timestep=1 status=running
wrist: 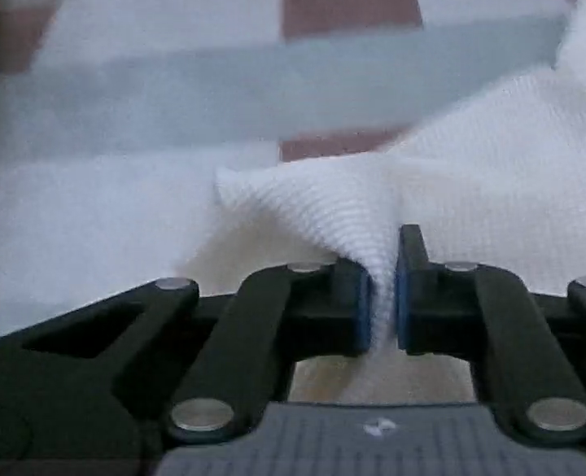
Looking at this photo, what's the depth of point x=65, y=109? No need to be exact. That's 11 inches.
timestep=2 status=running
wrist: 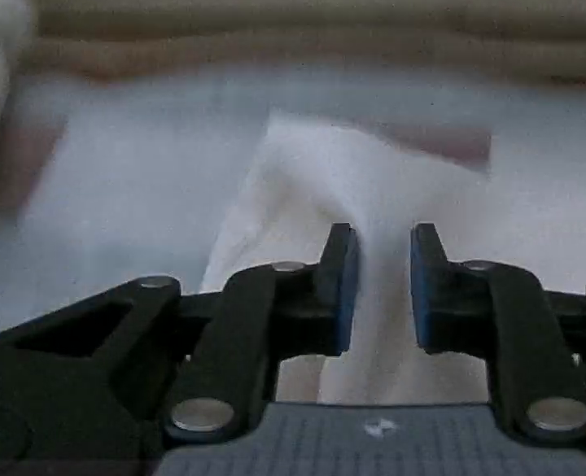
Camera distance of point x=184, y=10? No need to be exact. Roughly 13 inches from the viewpoint.
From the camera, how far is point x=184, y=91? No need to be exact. Looks like 12 inches.
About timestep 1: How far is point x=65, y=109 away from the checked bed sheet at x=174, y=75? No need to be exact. Close to 2 inches.
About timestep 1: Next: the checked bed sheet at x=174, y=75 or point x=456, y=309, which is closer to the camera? Point x=456, y=309 is nearer.
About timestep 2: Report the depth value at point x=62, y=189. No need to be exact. The depth is 11 inches.
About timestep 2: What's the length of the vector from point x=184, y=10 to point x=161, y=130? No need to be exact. Looks like 3 inches.
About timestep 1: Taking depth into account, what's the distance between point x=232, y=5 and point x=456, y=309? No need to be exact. 10 inches or so.
